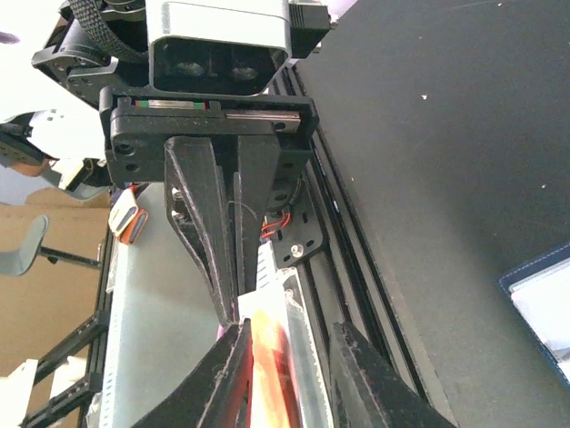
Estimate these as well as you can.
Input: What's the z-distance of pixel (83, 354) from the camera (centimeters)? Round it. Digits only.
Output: 72
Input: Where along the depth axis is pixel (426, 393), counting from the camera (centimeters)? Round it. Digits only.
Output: 27
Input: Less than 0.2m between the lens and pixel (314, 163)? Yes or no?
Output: No.
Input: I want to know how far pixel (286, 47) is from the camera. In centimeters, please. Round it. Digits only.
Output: 11
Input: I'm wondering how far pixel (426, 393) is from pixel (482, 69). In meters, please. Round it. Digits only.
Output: 0.30
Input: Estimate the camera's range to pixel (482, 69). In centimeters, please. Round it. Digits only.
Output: 35
